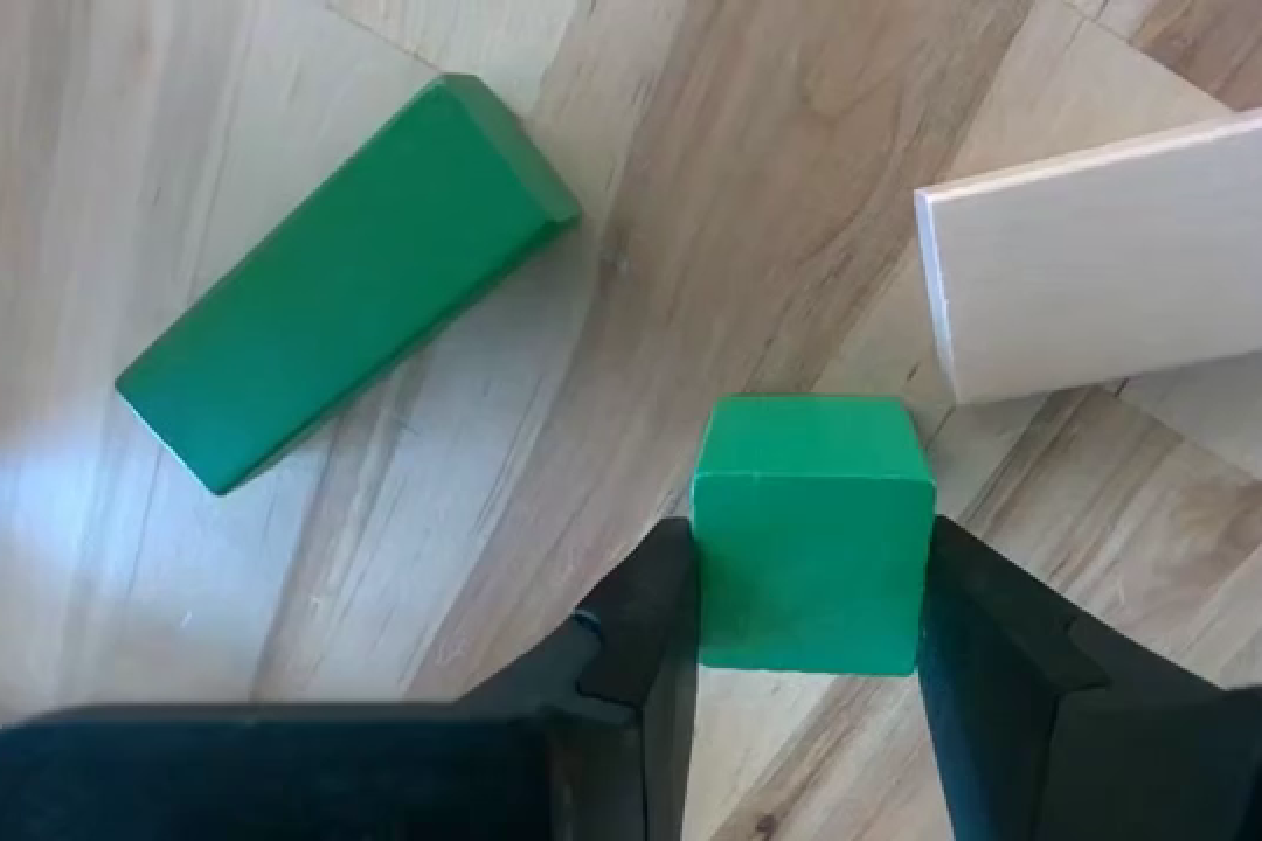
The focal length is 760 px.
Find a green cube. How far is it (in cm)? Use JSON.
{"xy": [812, 491], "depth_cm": 9.3}
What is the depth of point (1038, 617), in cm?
7.5
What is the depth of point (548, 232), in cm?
10.5
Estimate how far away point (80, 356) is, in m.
0.131
